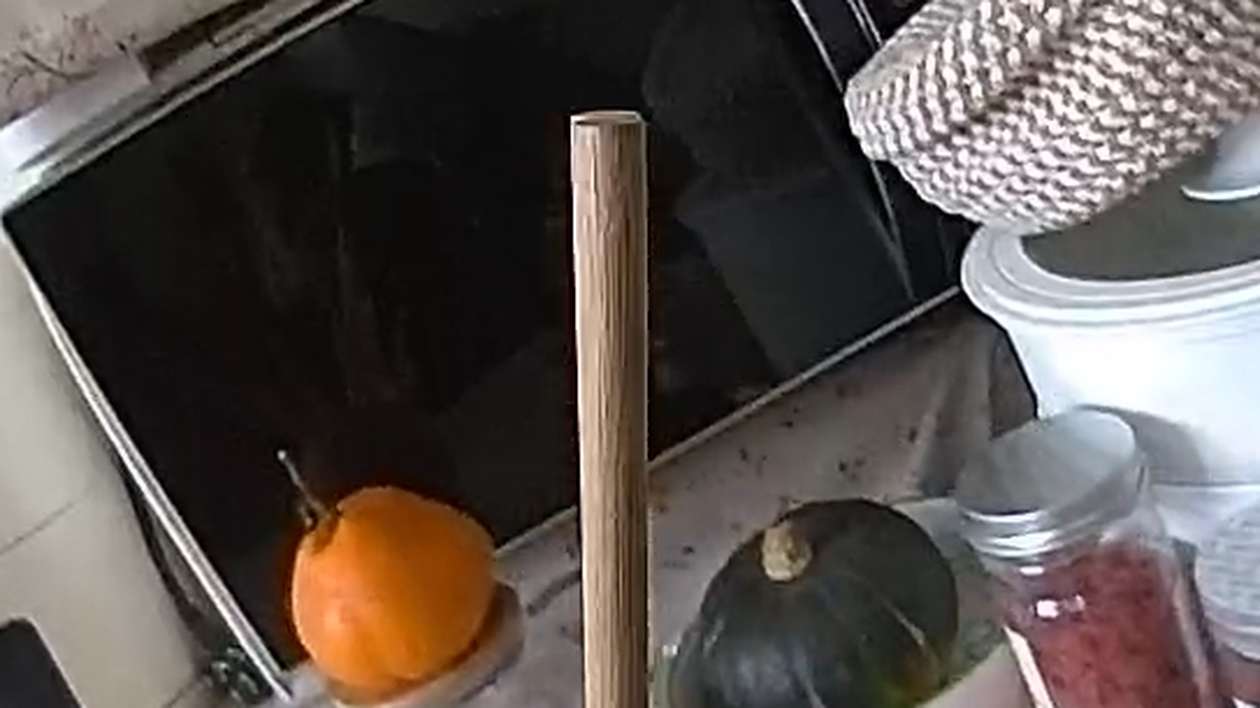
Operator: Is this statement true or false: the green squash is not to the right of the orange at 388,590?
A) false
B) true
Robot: A
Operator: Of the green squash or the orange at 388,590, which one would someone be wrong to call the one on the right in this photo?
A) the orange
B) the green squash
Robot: A
